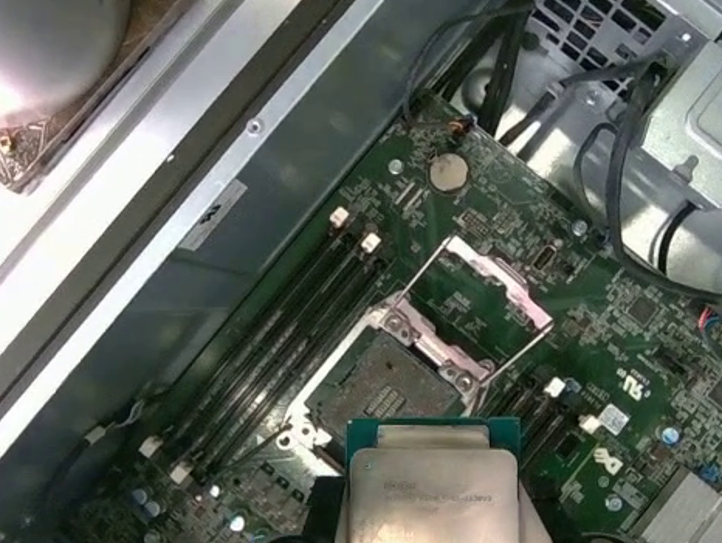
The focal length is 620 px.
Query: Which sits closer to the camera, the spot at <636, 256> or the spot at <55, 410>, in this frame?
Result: the spot at <55, 410>
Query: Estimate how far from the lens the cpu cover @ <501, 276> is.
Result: 0.305 meters
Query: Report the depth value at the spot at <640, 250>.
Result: 0.322 meters
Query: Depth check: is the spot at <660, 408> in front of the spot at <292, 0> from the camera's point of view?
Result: yes
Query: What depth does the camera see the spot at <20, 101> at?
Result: 0.338 meters
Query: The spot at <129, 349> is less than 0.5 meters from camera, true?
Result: yes
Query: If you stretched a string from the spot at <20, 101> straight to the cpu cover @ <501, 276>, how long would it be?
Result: 0.271 meters
